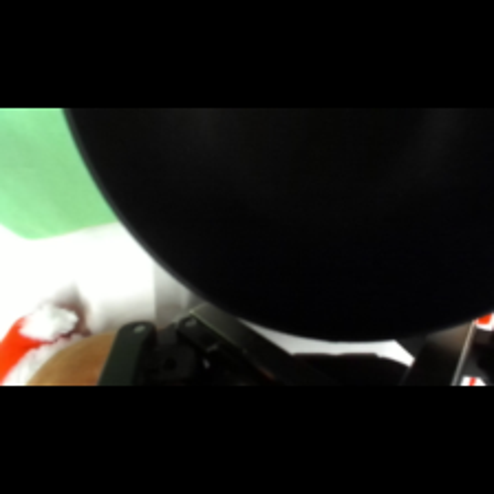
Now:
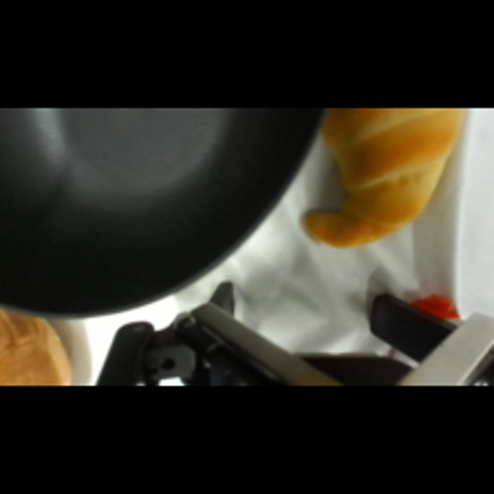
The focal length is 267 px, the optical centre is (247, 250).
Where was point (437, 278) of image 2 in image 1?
out of view
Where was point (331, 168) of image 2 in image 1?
out of view
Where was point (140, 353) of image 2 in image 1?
on the gripper
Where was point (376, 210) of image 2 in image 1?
out of view
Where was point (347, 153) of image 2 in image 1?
out of view
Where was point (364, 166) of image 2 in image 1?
out of view
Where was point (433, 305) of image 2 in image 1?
out of view
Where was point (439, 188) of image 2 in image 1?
out of view
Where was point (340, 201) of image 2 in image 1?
out of view
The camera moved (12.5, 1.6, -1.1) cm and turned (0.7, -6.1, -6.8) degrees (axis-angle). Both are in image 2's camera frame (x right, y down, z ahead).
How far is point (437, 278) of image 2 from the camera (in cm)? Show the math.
In image 1: out of view, so can't triangulate
Depth by eye ~ 13.9 cm
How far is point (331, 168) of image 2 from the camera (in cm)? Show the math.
In image 1: out of view, so can't triangulate
Depth by eye ~ 13.2 cm
